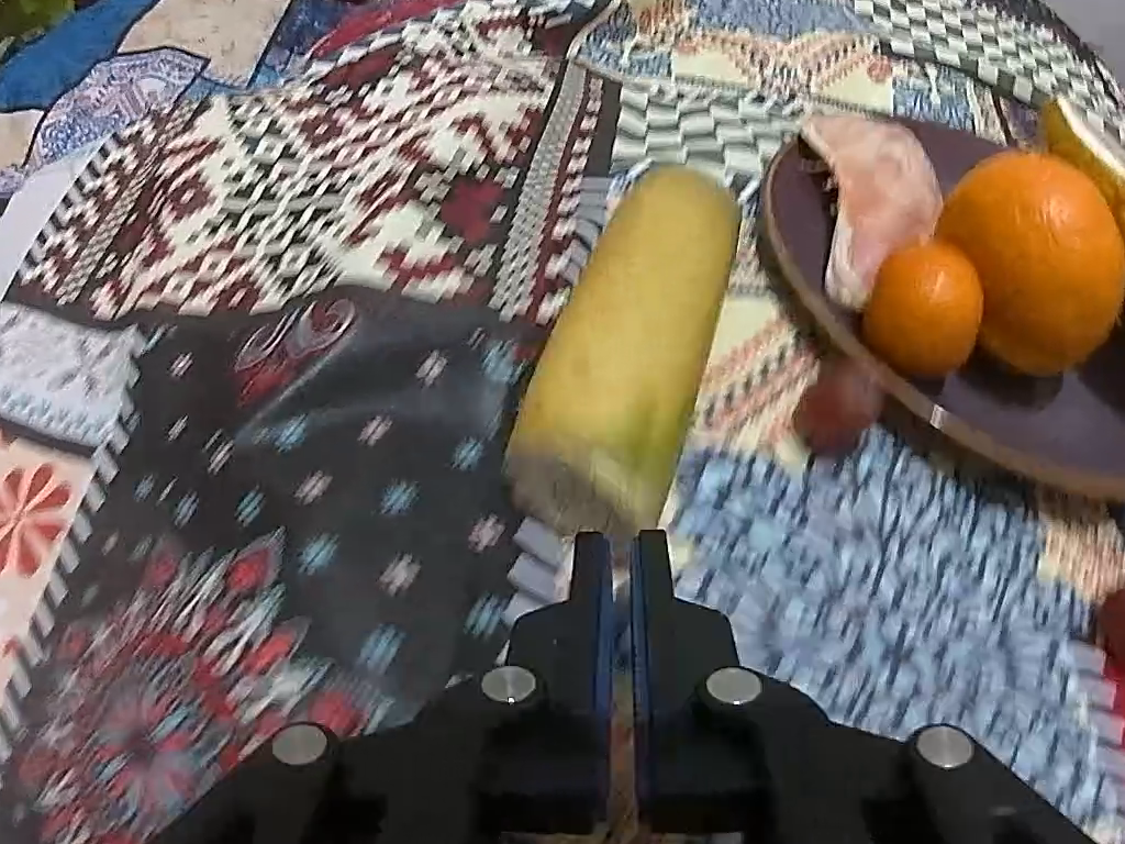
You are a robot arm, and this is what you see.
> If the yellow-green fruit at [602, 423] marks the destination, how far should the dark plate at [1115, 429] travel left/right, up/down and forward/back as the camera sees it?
left 16.9 centimeters, up 0.8 centimeters and back 5.1 centimeters
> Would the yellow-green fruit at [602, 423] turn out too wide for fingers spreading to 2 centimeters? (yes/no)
yes
